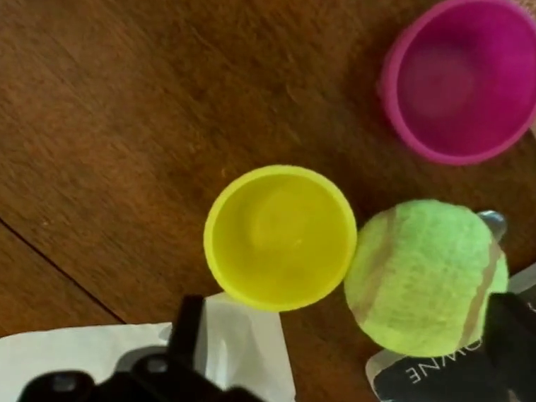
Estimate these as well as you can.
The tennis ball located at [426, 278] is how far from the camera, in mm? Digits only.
185

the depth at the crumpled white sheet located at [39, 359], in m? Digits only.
0.247

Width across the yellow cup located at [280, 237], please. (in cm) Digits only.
5.9

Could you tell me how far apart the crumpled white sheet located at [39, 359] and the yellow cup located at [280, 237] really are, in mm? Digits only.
129

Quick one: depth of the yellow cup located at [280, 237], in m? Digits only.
0.232

